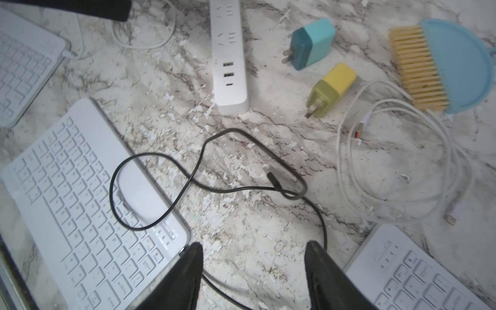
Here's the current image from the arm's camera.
(1) left or right: which way should the slim white rectangular wireless keyboard at pixel column 396, row 276 move to be centred horizontally in the shot? Answer in JSON.
Solution: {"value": "left"}
(2) The power strip is the target. Which way does the teal charger have to move in the image to reach it, right or left? Answer in JSON.
Solution: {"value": "left"}
(3) To reach the slim white rectangular wireless keyboard at pixel column 396, row 276 in this image, which way should the teal charger go vertically? Answer in JSON.
Solution: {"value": "down"}
(4) The power strip is the goal: which vertical direction on screen gets the slim white rectangular wireless keyboard at pixel column 396, row 276 there? Answer in JSON.
Solution: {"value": "up"}
